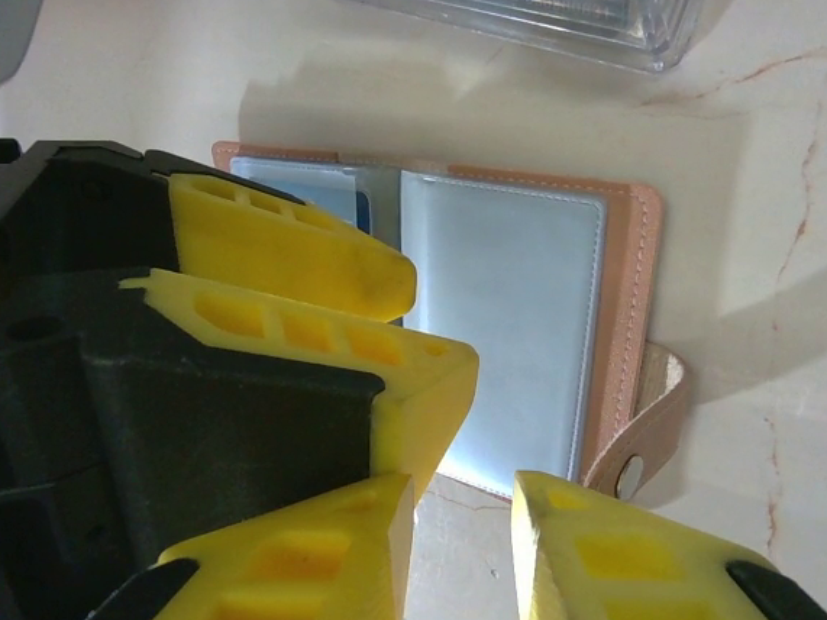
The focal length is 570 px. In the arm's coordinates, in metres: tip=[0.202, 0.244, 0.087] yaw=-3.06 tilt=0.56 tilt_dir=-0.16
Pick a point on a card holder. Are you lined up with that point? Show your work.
Card holder: at (535, 264)
Where the gripper would land: (595, 355)
Error right in the picture ≈ -0.018 m
Error up in the picture ≈ 0.022 m
Picture right, in the arm's axes = (cos(yaw), sin(yaw)) = (cos(-3.06), sin(-3.06)) = (-0.997, -0.082)
Picture up, in the arm's axes = (-sin(yaw), cos(yaw)) = (0.082, -0.997)
Move = error right · picture right + error up · picture up = -0.018 · (-0.997, -0.082) + 0.022 · (0.082, -0.997) = (0.020, -0.020) m
New position = tip + move = (0.202, 0.244) + (0.020, -0.020) = (0.222, 0.224) m
Distance to move = √(0.020² + (-0.020)²) = 0.028 m
Lined up (within 0.02 m)? 0.028 ≥ 0.02, so no
